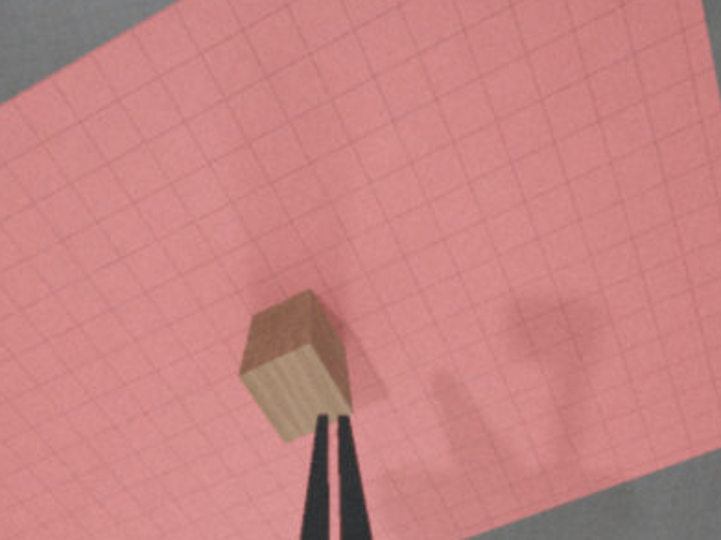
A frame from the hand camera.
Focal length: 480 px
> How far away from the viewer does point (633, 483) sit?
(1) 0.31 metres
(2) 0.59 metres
1
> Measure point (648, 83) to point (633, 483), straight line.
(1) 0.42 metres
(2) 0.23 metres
2
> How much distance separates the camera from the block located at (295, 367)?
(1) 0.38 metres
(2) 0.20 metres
2
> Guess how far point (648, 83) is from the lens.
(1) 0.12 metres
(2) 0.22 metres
2
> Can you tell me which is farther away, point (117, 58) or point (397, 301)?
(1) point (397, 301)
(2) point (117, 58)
1
